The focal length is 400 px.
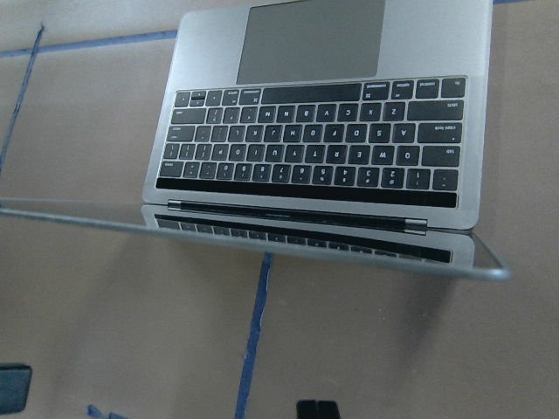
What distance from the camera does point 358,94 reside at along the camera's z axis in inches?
13.47

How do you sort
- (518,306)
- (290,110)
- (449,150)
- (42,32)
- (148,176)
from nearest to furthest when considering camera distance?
(518,306)
(449,150)
(290,110)
(148,176)
(42,32)

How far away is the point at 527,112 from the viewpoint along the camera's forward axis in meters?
0.296

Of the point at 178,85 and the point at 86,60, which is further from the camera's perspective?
the point at 86,60

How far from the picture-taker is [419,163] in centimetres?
31.1

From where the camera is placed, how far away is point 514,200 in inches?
11.30

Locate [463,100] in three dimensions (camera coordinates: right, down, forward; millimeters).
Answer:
(140, -82, 309)

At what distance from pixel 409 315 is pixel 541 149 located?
5.99 inches

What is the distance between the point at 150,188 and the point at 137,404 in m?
0.202

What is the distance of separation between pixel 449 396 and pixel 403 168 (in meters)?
0.166

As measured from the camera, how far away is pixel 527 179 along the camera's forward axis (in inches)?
11.29

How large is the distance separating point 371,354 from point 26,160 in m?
0.465

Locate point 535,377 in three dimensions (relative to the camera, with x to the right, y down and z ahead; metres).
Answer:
(0.165, 0.109, 0.259)

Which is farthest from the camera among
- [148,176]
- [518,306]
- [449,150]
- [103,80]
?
[103,80]

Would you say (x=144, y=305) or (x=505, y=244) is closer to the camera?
(x=505, y=244)

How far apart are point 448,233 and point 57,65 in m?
0.512

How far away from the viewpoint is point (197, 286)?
369mm

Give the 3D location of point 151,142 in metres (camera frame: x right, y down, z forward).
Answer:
(-0.137, -0.070, 0.430)

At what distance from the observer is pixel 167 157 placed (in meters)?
0.405

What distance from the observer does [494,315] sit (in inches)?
10.86

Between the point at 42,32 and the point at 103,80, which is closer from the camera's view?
the point at 103,80

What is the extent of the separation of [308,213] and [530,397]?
196 millimetres

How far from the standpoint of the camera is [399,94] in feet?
1.078
